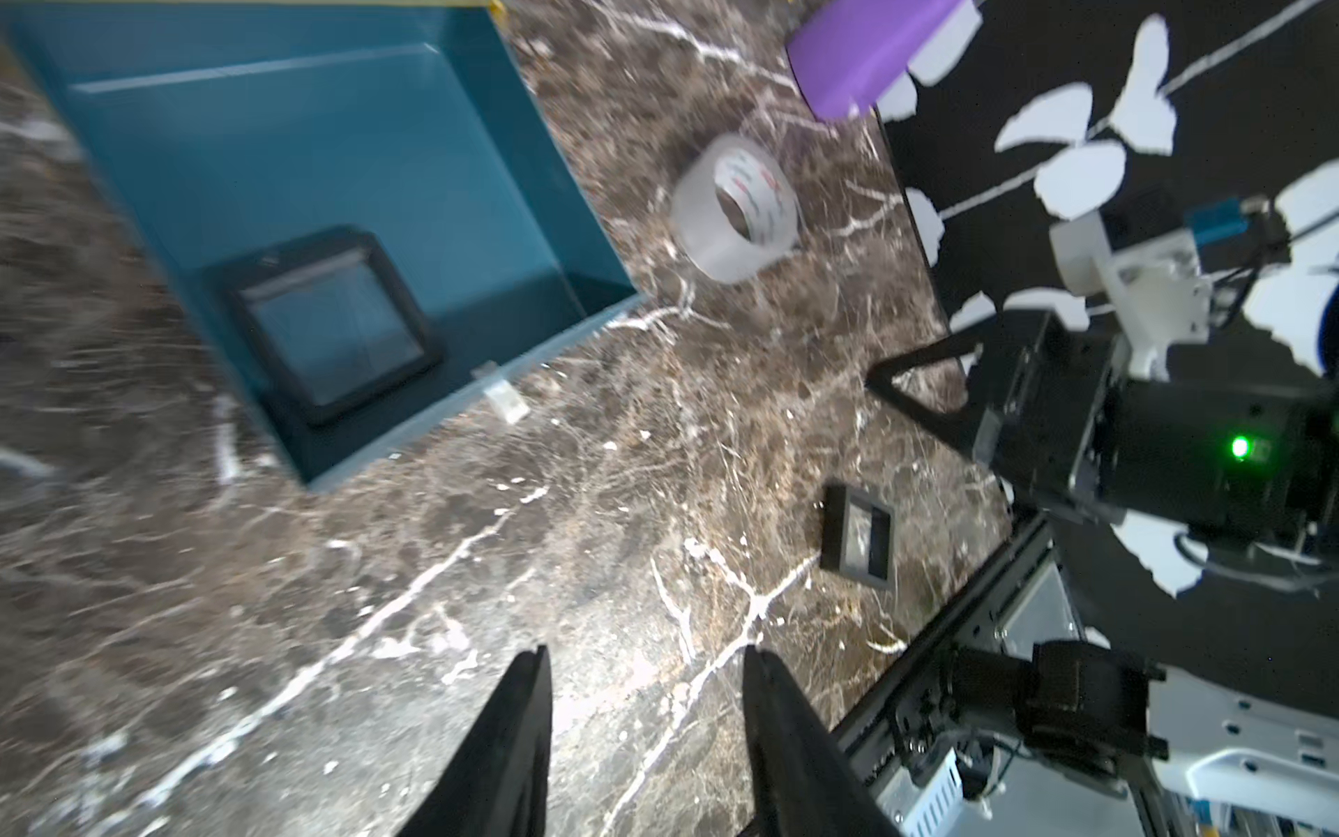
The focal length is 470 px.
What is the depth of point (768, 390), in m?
0.404
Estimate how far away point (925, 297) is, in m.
0.575
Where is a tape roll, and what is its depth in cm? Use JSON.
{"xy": [736, 169], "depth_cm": 39.8}
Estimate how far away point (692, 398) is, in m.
0.360
